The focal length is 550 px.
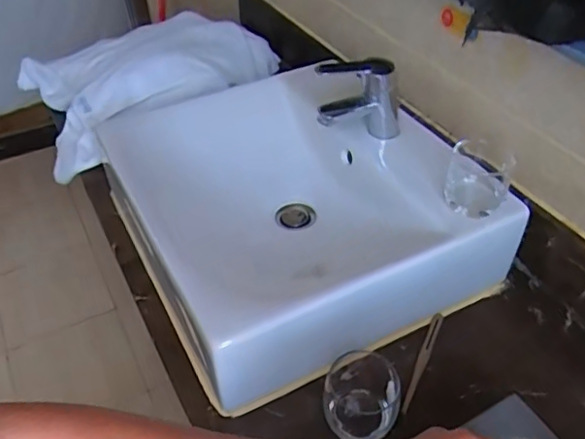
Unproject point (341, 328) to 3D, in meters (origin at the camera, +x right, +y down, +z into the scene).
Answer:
(0.057, 0.126, 0.638)

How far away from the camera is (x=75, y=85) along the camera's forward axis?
1.10 meters

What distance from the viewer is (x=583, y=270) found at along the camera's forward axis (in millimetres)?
695

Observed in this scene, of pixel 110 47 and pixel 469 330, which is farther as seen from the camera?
pixel 110 47

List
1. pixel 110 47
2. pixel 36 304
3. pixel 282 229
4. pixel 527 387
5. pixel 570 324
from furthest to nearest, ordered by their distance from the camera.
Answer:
1. pixel 36 304
2. pixel 110 47
3. pixel 282 229
4. pixel 570 324
5. pixel 527 387

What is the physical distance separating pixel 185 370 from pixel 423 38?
61.0cm

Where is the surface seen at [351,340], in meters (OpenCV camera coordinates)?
(0.072, 0.146, 0.669)

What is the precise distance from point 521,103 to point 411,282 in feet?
0.94

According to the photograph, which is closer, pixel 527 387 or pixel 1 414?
pixel 1 414

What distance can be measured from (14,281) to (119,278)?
32.5 cm

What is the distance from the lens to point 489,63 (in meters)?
0.77

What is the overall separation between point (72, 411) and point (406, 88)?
0.81 metres

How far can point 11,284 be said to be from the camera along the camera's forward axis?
5.396 feet

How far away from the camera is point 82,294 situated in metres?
1.63

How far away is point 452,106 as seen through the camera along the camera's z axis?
0.87 metres

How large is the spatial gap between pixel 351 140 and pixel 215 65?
13.03 inches

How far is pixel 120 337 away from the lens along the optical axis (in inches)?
63.07

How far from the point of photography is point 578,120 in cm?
66.3

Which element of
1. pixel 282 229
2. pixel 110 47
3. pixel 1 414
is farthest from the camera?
pixel 110 47

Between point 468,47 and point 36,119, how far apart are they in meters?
1.57

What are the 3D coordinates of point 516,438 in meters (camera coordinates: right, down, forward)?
(0.188, 0.183, 0.463)

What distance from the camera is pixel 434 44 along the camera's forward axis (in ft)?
2.80

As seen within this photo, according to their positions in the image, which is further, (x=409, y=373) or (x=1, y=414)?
(x=409, y=373)
